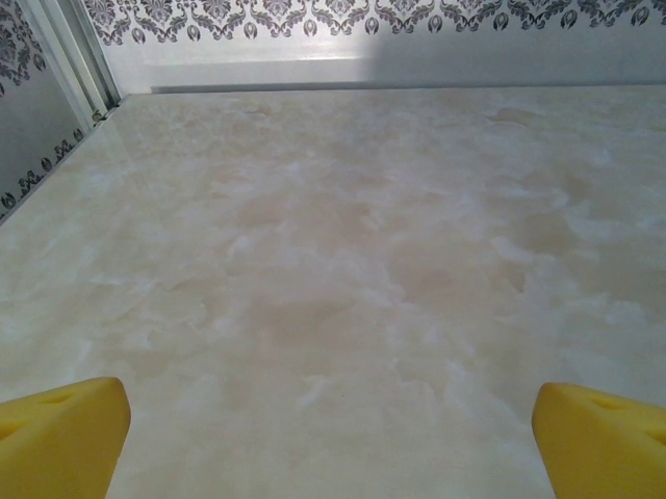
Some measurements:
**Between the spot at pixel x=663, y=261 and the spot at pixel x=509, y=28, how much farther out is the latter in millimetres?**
164

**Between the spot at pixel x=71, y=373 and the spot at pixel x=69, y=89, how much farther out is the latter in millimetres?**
236

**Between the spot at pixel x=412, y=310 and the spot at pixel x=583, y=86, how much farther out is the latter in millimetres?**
160

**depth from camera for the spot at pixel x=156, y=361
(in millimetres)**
194

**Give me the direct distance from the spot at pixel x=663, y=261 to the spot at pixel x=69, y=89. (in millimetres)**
530

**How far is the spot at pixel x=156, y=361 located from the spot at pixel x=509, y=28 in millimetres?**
409

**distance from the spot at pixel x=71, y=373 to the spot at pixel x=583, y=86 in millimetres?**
444

